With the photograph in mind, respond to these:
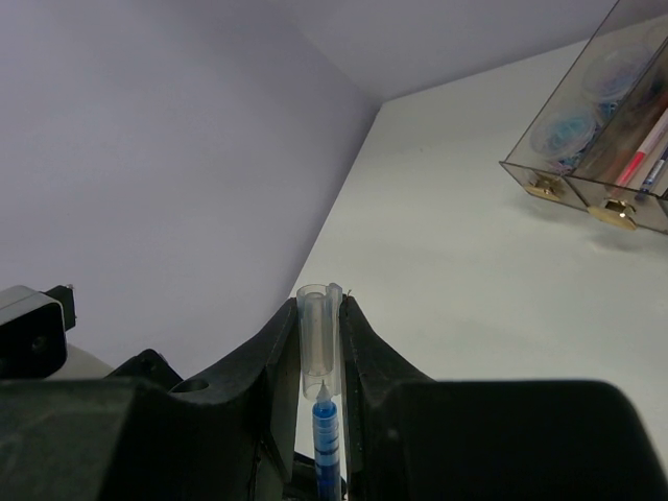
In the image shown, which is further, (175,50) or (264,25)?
(264,25)

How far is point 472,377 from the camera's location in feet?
1.34

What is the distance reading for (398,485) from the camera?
0.106 ft

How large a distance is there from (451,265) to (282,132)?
42.2 centimetres

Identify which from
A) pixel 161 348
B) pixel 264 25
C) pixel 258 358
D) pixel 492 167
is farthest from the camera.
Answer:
pixel 264 25

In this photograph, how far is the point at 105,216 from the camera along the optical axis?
0.61m

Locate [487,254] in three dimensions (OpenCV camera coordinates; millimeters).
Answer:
(172, 1, 466)

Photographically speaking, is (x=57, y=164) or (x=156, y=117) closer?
(x=57, y=164)

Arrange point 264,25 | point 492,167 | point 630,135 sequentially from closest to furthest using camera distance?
point 630,135 < point 492,167 < point 264,25

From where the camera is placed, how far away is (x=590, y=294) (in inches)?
14.21

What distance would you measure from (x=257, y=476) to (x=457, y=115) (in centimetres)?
65.0

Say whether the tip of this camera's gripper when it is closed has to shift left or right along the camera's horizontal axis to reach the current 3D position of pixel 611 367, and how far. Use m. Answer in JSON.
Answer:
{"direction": "right", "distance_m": 0.223}

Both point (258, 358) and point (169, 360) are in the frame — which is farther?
point (169, 360)

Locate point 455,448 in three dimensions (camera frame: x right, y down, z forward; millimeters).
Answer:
(9, 14, 30)

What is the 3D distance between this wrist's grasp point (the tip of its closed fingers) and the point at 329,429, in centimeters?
4.5

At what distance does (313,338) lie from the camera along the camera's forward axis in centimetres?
13.9

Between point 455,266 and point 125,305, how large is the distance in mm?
494

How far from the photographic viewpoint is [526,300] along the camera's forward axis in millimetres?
403

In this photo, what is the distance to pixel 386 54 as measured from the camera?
2.320ft

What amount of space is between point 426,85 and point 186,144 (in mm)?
428

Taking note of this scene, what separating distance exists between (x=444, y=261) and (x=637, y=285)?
20.9cm

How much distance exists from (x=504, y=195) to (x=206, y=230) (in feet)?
1.53

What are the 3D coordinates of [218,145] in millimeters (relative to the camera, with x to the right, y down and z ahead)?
(-198, -182, 693)

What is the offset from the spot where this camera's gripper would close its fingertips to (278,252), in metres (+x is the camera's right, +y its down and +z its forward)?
(-0.102, -0.022, 0.619)

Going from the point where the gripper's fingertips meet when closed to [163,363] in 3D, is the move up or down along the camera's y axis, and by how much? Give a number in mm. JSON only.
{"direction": "down", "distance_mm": 38}

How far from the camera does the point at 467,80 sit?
65.8cm

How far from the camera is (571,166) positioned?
383 mm
